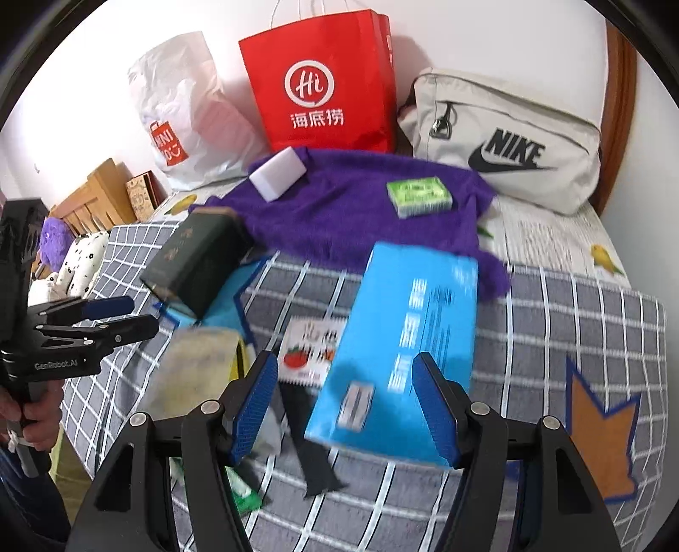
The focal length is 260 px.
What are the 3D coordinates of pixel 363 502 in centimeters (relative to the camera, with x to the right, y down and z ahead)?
(1.3, 15.0, 13.8)

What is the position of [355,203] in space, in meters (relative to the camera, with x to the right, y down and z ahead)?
(0.014, -0.114, 0.336)

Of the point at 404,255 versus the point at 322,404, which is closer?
the point at 322,404

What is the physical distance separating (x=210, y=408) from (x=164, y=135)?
50.2 cm

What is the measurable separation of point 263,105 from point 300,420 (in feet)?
1.563

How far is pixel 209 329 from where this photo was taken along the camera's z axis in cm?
19.5

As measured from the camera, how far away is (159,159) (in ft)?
1.312

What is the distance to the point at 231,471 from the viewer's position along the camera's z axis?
15.0 cm

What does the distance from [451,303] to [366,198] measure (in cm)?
22.5

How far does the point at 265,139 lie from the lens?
0.450m

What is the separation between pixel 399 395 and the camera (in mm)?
133

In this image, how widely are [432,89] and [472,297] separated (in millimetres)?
338

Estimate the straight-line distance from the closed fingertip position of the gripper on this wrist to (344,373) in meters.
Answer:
0.023

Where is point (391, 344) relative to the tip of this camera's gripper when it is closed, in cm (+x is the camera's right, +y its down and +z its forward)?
(2.7, -0.3, 2.4)

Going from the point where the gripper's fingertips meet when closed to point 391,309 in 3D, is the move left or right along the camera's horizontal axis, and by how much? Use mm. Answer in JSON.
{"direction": "right", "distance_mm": 29}

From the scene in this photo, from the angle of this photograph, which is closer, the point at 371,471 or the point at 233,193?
the point at 371,471

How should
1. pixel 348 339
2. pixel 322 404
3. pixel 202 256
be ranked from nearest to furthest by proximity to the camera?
pixel 322 404 < pixel 348 339 < pixel 202 256

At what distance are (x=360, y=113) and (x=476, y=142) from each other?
0.181 m

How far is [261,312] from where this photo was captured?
0.826ft

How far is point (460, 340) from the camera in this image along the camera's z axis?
0.486 ft

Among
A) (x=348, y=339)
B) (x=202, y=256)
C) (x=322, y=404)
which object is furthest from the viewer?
(x=202, y=256)

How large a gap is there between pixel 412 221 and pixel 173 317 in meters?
0.312

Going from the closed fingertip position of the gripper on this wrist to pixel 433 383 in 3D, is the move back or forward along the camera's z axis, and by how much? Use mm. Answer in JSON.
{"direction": "back", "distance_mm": 40}

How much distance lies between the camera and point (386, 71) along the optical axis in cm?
30.0

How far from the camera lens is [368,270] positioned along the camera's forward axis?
0.196m

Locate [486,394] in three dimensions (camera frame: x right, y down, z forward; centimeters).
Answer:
(11.2, 8.4, 17.4)

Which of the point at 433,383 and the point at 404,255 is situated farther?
the point at 404,255
